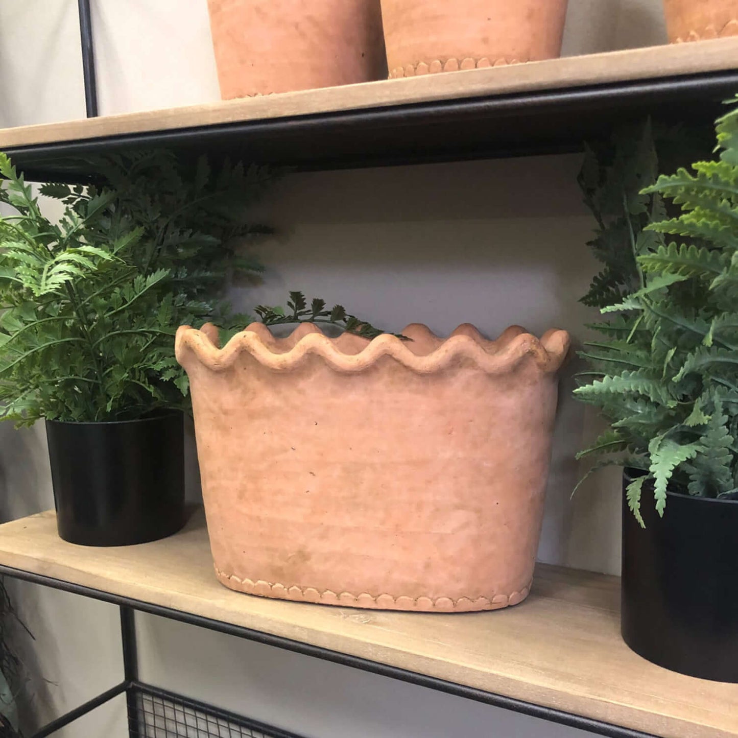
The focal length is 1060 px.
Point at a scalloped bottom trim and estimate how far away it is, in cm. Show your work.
Location: (368, 598)
Endpoints: (217, 580), (521, 600)
Span in pixels = √((521 - 217)² + (600 - 580)²) = 305 px
True span ≈ 24.2 cm
Distance = focal length × true span / span in pixels = 1060 × 24.2 / 305 = 84.1 cm
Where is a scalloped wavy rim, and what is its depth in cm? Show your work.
Location: (373, 350)
Endpoints: (175, 347), (567, 350)
Span in pixels = √((567 - 175)² + (350 - 347)²) = 392 px
True span ≈ 30.5 cm
Distance = focal length × true span / span in pixels = 1060 × 30.5 / 392 = 82.5 cm
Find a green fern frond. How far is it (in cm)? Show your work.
Location: (626, 388)
Endpoints: (574, 389), (667, 389)
Span in pixels = 667 - 574 = 93 px
True span ≈ 6.3 cm
Distance = focal length × true span / span in pixels = 1060 × 6.3 / 93 = 71.8 cm
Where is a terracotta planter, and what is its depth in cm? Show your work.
Location: (374, 462)
Endpoints: (200, 451), (545, 474)
Span in pixels = √((545 - 200)² + (474 - 451)²) = 346 px
True span ≈ 27.1 cm
Distance = focal length × true span / span in pixels = 1060 × 27.1 / 346 = 83.0 cm
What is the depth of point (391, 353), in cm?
80.3
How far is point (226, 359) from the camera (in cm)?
83.9
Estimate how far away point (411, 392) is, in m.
0.810
